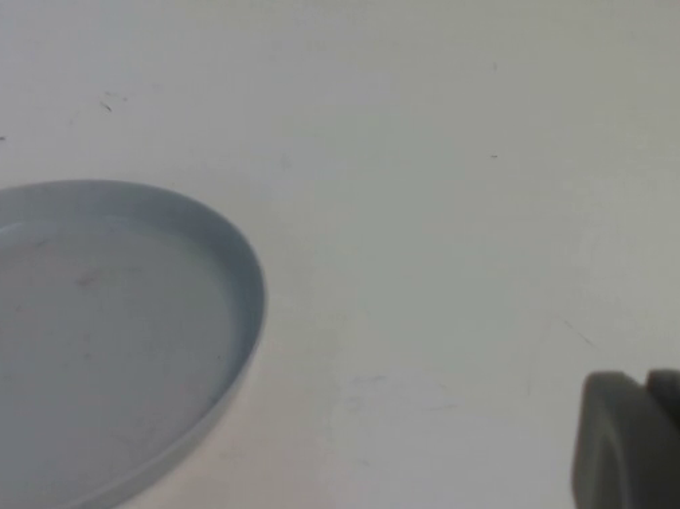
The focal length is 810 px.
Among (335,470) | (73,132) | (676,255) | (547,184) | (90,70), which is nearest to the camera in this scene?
(335,470)

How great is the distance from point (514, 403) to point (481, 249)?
0.09 m

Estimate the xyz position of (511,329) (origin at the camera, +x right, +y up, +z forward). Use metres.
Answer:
(0.066, -0.029, 0.311)

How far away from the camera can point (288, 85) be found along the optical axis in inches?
18.26

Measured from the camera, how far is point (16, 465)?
10.48 inches

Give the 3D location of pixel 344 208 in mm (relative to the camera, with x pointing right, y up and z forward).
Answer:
(2, 21, 373)

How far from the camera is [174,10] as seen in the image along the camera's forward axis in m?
0.55

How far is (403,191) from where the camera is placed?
0.38 m

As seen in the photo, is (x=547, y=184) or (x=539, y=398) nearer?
(x=539, y=398)

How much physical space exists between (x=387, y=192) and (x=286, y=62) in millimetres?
145

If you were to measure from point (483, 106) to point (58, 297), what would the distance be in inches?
9.56

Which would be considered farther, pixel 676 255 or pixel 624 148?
pixel 624 148

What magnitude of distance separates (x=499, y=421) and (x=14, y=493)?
16.1 cm

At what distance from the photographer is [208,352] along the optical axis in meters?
0.30

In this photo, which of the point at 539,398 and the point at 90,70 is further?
the point at 90,70

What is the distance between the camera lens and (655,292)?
32.7 cm

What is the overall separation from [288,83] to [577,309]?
225 mm

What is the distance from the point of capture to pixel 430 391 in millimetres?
288

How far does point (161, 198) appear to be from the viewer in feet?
1.19

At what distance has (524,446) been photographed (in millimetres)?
270

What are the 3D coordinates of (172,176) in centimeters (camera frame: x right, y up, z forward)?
(-8.2, 3.8, 39.5)

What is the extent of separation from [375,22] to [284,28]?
59 mm

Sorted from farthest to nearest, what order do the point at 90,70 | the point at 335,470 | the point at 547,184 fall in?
the point at 90,70 → the point at 547,184 → the point at 335,470
